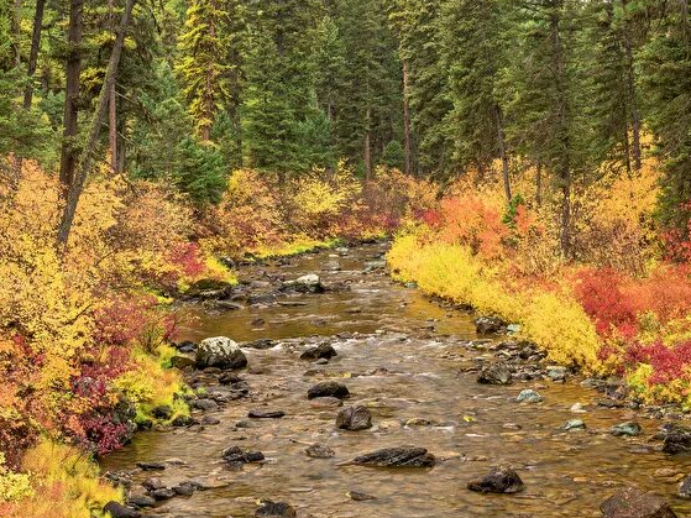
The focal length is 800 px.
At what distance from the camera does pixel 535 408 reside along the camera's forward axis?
1478cm

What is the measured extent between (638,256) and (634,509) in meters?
12.0

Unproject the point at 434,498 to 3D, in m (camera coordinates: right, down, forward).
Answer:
(1.23, 3.24, 10.83)

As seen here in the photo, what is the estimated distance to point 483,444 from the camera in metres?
13.0

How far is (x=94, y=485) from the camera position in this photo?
10954mm

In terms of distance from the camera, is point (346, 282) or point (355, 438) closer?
point (355, 438)

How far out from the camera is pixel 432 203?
171 feet

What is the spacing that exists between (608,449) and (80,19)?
18.9 m

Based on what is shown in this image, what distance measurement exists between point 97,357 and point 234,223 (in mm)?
27819

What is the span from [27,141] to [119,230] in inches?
209

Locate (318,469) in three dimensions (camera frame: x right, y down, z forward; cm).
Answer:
(-37, 318, 1234)

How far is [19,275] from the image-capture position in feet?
43.8

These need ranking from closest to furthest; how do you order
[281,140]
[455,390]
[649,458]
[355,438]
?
[649,458] → [355,438] → [455,390] → [281,140]

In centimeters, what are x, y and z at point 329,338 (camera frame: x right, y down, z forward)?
(-37, 220, 2262)

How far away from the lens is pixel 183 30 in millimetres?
55351

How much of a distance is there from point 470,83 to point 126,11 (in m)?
21.6

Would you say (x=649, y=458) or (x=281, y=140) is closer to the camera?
(x=649, y=458)

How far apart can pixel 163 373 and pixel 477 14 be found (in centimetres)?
2619

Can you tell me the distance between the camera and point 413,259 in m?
34.6

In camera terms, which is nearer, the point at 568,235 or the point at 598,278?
the point at 598,278

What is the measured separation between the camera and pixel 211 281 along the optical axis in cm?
3292

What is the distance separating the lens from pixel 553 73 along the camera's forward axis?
3004cm

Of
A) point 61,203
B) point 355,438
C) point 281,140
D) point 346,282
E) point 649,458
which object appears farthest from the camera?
point 281,140
